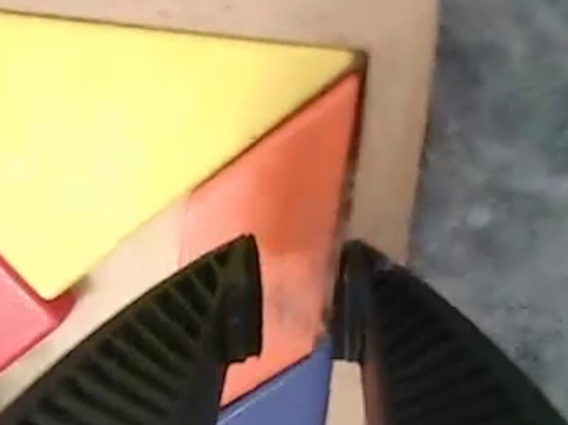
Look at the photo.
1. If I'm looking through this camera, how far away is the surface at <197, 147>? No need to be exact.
13 cm.
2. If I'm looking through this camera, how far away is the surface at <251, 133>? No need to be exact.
13 cm.
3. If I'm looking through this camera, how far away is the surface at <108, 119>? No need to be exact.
13 cm.
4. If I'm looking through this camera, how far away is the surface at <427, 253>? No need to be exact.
14 cm.
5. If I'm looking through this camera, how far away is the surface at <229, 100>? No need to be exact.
13 cm.
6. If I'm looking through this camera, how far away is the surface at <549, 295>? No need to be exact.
14 cm.
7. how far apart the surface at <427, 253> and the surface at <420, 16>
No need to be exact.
4 cm.
